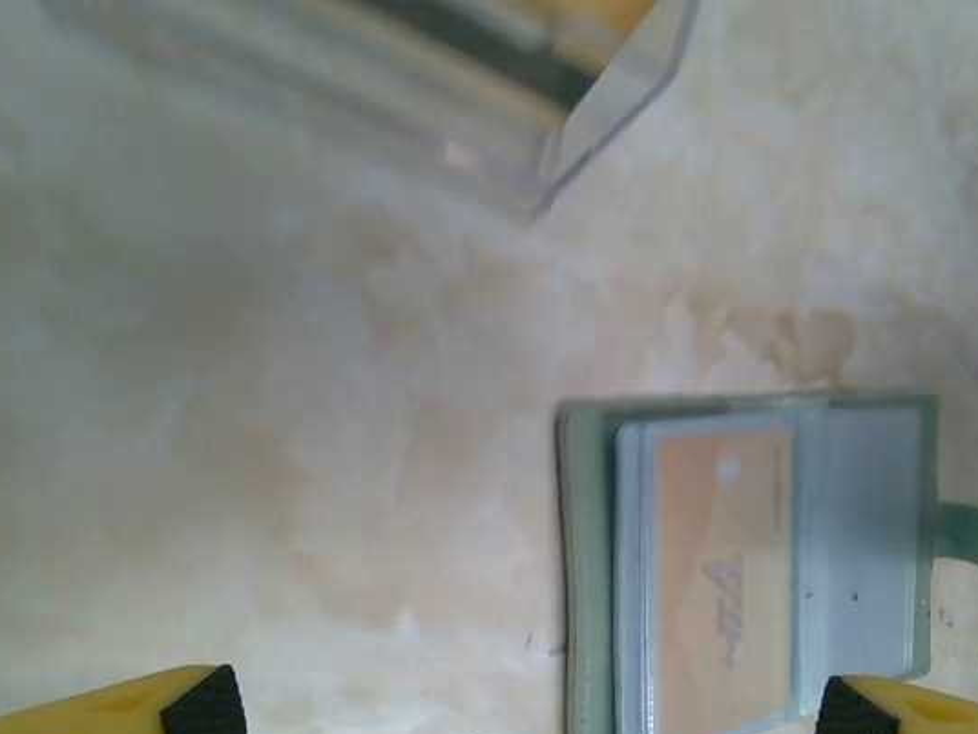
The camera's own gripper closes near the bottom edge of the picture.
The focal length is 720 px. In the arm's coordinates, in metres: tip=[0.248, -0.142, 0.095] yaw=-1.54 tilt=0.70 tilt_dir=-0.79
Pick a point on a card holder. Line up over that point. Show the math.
Card holder: pixel (586, 605)
Spot straight below the gripper: (351, 598)
Offset right in the image ≈ 0.062 m
Offset up in the image ≈ -0.007 m
Image right, in the arm's axes = (cos(yaw), sin(yaw)) = (cos(-1.54), sin(-1.54)) = (0.031, -1.000)
Image up, in the arm's axes = (-sin(yaw), cos(yaw)) = (1.000, 0.031)
Move = offset right * image right + offset up * image up = 0.062 * (0.031, -1.000) + (-0.007) * (1.000, 0.031) = (-0.005, -0.062) m
Goal = tip + move = (0.248, -0.142) + (-0.005, -0.062) = (0.243, -0.204) m
Distance to move = sqrt((-0.005)^2 + (-0.062)^2) = 0.062 m
Lined up already (within 0.02 m)? 0.062 >= 0.02, so no
